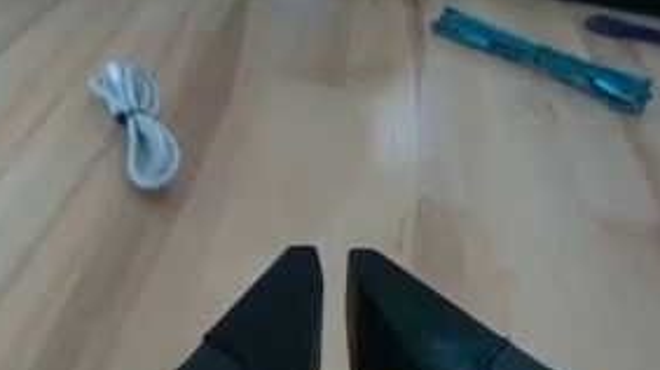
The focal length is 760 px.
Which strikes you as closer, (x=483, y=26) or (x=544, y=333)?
(x=544, y=333)

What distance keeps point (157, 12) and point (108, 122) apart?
0.537ft

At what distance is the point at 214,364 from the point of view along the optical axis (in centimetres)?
7.0

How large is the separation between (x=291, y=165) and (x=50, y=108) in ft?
0.443

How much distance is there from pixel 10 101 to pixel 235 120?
123 mm

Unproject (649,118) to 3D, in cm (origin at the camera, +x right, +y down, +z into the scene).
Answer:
(21.4, -4.6, 52.4)

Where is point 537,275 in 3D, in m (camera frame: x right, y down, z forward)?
(0.094, 0.041, 0.357)

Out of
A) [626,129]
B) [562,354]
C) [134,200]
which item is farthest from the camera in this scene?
[626,129]

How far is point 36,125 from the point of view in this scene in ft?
1.264

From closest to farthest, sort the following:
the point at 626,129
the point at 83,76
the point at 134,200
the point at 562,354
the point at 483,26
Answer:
the point at 562,354
the point at 134,200
the point at 83,76
the point at 626,129
the point at 483,26

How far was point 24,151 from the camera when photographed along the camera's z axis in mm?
366

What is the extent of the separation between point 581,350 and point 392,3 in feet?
1.255

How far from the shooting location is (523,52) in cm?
56.2

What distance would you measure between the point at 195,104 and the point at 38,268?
0.527 ft

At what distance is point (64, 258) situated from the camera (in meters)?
0.307

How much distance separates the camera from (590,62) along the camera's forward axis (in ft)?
1.956

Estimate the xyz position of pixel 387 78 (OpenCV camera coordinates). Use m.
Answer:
(0.037, -0.071, 0.504)

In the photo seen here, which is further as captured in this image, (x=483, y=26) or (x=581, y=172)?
(x=483, y=26)

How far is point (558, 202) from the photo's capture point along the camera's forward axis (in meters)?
0.413

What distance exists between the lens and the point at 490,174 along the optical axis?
0.425 m

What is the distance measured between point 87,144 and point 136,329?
5.20 inches

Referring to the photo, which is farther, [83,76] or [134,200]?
[83,76]

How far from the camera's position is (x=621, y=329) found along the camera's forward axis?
0.336 m
